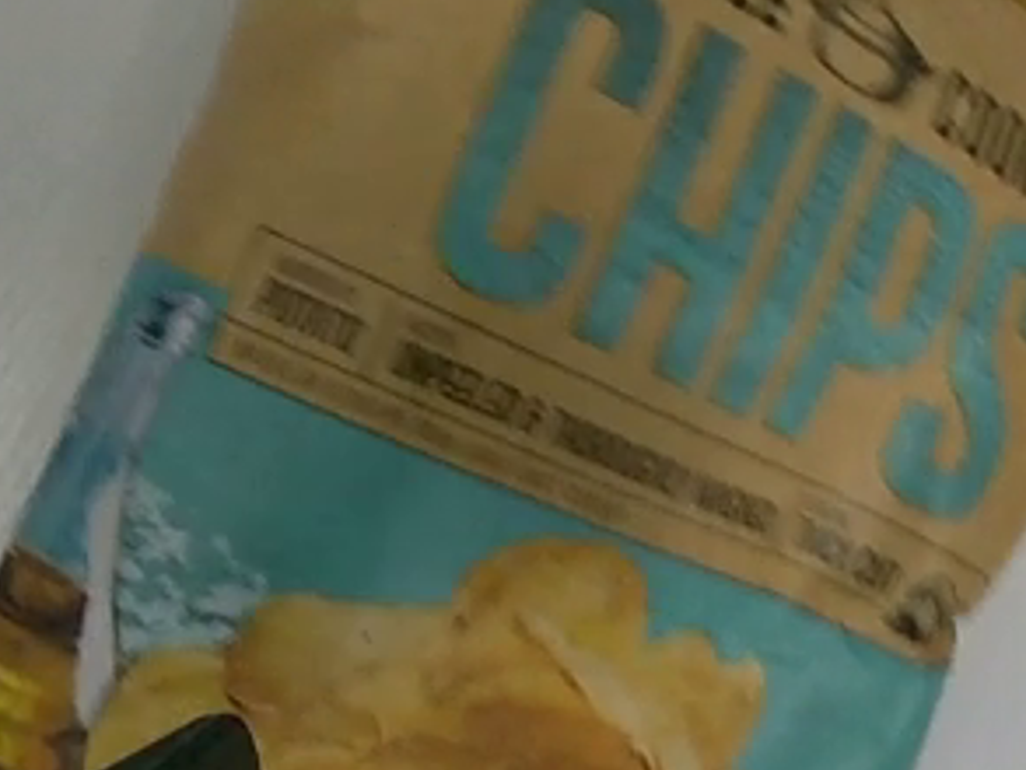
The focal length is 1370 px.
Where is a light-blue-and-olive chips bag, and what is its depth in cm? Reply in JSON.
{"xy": [681, 218], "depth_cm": 21.3}
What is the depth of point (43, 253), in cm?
25.7
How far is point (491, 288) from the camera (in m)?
0.207
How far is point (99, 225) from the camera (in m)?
0.260
